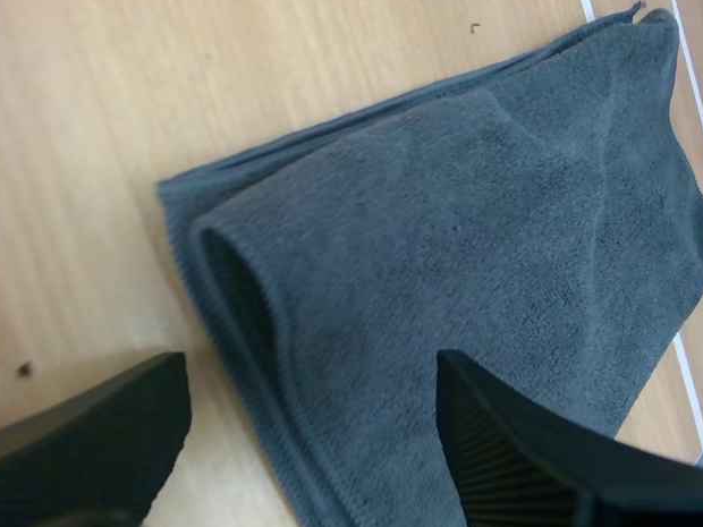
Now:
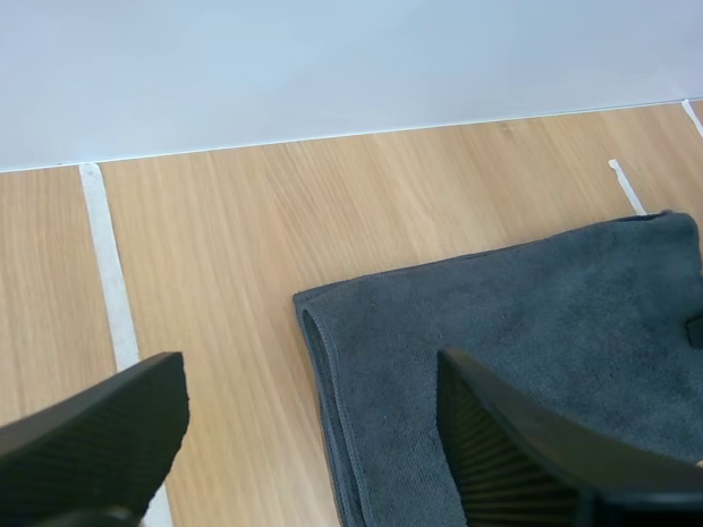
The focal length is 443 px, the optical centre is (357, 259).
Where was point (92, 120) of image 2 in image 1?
out of view
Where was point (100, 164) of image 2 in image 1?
out of view
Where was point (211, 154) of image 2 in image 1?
out of view
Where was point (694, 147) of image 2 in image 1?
out of view
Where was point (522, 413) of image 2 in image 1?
on the gripper
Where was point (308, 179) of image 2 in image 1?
out of view
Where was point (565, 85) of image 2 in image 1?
out of view
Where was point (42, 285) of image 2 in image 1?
out of view
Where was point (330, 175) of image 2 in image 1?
out of view
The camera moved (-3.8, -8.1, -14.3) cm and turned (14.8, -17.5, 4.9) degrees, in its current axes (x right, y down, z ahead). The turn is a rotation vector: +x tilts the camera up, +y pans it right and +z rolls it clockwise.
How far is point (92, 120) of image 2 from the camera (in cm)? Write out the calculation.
Match in image 1: out of view, so can't triangulate
Depth by eye ~ 24.5 cm
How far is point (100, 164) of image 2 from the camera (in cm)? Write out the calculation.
Match in image 1: out of view, so can't triangulate
Depth by eye ~ 27.7 cm
